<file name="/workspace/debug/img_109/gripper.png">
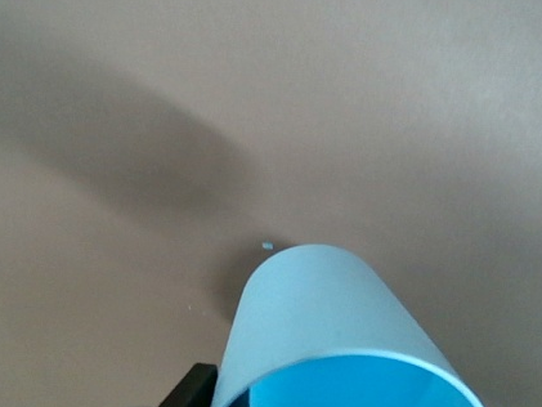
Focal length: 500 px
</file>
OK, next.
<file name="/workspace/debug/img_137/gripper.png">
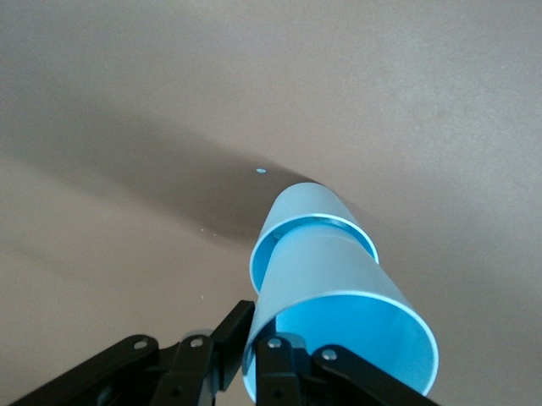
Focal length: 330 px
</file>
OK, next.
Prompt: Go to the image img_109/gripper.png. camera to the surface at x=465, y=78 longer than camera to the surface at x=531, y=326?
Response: no

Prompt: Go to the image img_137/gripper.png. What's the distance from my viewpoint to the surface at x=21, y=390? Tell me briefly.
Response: 0.368 metres, roughly.

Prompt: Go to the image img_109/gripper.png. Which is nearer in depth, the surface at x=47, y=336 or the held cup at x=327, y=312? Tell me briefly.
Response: the held cup at x=327, y=312

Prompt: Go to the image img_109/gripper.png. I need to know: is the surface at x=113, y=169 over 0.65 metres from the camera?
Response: no

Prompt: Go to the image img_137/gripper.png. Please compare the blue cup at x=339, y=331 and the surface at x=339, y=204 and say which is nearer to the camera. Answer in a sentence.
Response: It looks like the blue cup at x=339, y=331 is nearer.

